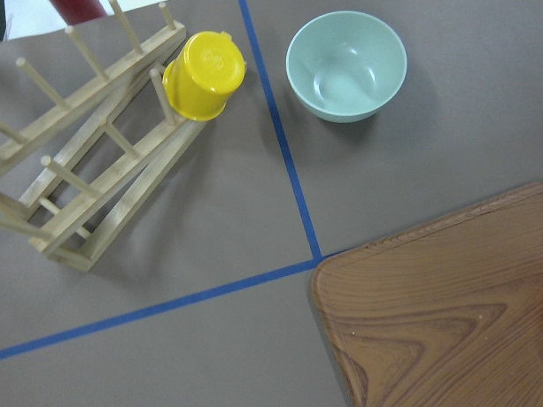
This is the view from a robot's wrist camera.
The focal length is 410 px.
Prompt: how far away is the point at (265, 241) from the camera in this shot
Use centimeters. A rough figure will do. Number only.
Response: 47

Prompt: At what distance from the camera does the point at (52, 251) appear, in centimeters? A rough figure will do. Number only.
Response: 42

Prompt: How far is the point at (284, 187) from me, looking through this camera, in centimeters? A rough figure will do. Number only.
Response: 49

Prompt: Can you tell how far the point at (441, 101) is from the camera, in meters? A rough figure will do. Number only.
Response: 0.51

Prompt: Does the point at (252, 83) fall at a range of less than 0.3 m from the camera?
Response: No.

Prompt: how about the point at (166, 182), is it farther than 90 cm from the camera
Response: No.

